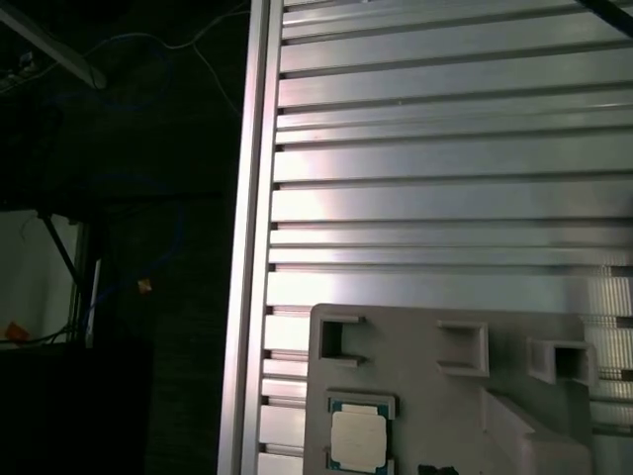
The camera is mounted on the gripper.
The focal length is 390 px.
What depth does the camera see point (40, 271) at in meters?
1.26 m
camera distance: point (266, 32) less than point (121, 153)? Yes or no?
yes
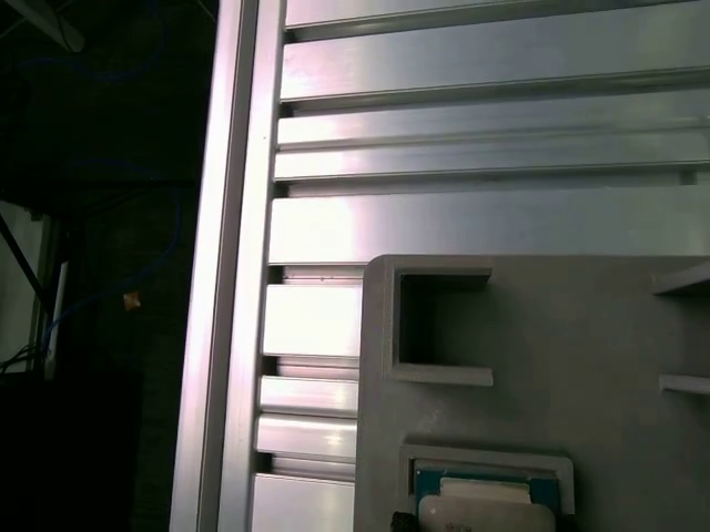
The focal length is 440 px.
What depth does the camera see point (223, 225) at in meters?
0.19 m
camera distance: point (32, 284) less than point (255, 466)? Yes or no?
no
